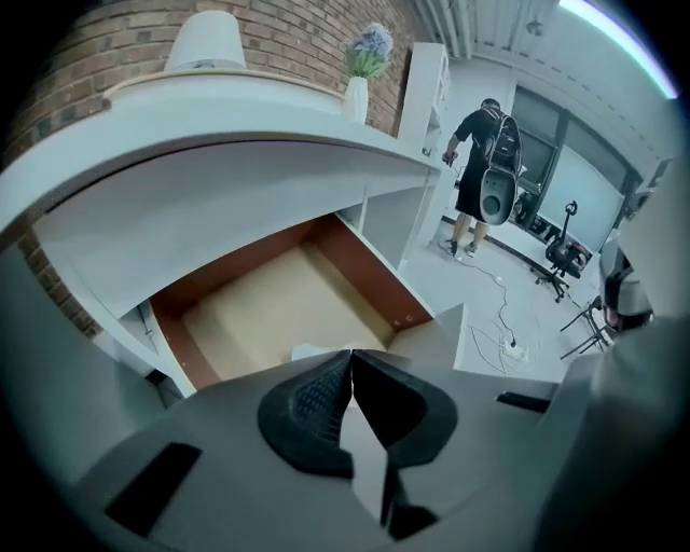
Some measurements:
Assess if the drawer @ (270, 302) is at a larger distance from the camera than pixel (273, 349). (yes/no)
Yes.
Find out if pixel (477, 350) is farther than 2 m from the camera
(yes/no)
No.
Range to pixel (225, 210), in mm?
Approximately 92 mm.
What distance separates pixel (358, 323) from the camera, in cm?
Approximately 30.9 cm.
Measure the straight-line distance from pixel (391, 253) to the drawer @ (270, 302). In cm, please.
Approximately 72.1 cm.
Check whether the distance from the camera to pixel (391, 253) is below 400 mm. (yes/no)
No.
